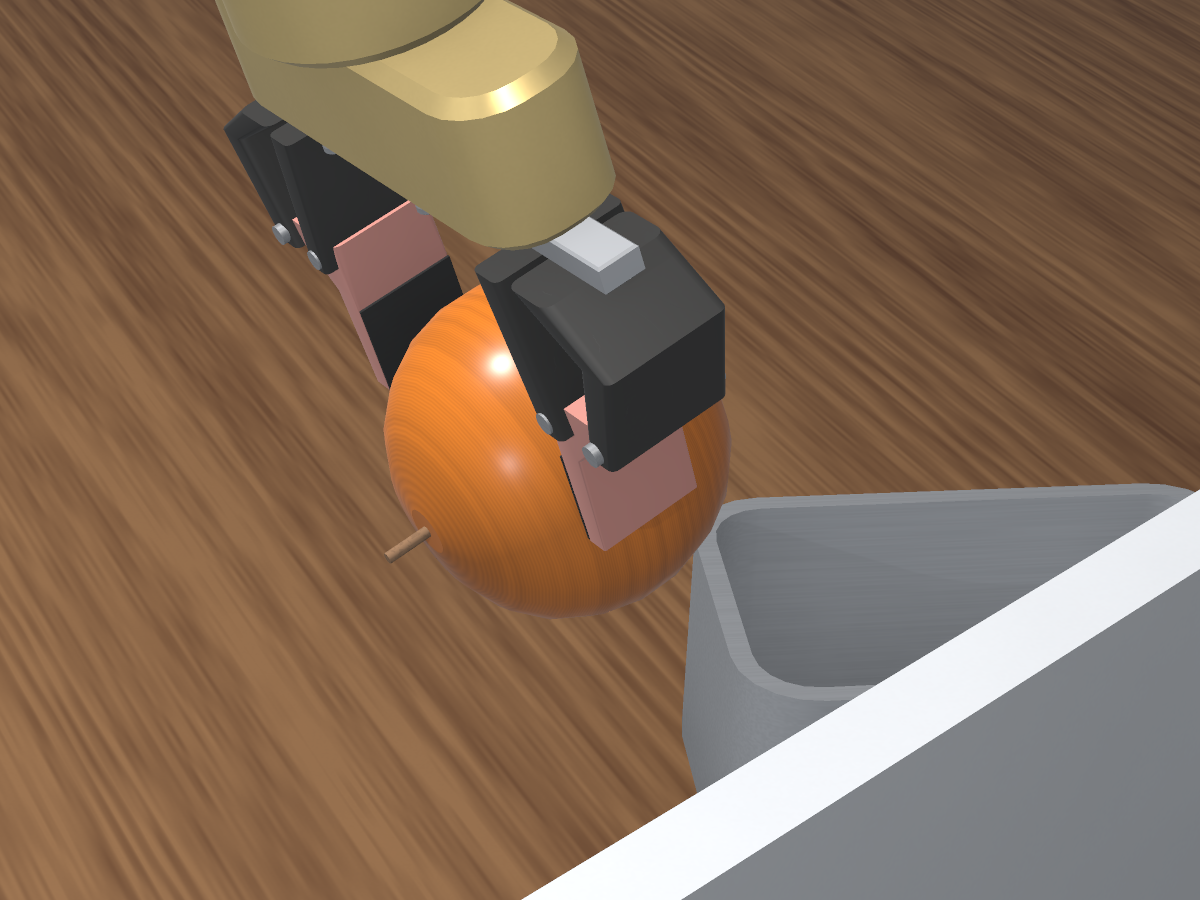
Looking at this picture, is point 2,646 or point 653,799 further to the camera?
point 2,646

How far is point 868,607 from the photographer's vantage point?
0.72 m

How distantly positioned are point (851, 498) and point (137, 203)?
1.282 ft

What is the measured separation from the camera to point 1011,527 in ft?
2.35

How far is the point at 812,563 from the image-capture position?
71.2cm

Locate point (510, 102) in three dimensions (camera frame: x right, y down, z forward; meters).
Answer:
(-0.015, -0.058, 0.439)

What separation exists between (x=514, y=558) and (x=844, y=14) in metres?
0.72

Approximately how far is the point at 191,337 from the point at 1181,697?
1.811 feet

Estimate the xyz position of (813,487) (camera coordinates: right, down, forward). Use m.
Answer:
(0.068, 0.012, 0.834)

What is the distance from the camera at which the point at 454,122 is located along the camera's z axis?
1.446 feet

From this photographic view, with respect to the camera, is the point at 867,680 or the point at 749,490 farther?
the point at 749,490

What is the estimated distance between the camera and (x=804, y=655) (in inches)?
28.65

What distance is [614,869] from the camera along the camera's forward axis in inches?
12.95

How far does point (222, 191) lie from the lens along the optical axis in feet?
3.30

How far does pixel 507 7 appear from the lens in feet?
1.51

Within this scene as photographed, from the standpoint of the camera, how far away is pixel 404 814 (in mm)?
684

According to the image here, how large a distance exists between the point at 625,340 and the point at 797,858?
0.14 m

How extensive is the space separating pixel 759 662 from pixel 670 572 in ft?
0.64

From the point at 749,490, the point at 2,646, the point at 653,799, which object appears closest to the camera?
the point at 653,799

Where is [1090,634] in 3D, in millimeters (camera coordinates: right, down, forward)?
(71, 27, 378)

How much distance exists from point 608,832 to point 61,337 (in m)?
0.32

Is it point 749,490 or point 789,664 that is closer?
point 789,664

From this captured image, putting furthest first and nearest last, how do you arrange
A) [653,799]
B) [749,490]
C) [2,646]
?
[749,490] → [2,646] → [653,799]
